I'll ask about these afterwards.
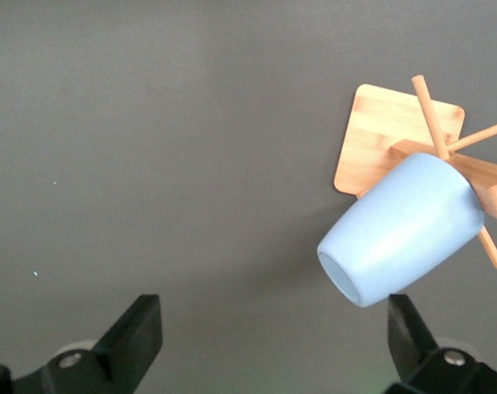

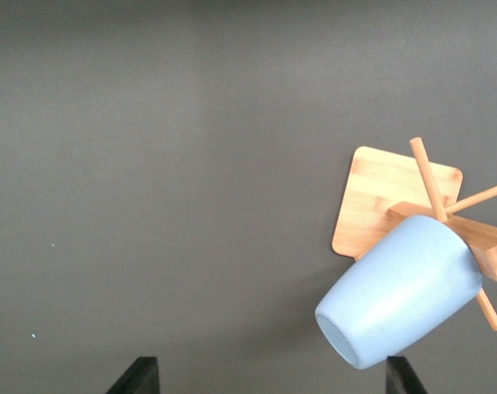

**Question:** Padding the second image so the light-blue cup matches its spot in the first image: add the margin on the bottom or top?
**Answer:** bottom

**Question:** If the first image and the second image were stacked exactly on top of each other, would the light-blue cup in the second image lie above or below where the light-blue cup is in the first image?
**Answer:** below

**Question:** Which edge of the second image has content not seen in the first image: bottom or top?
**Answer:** top

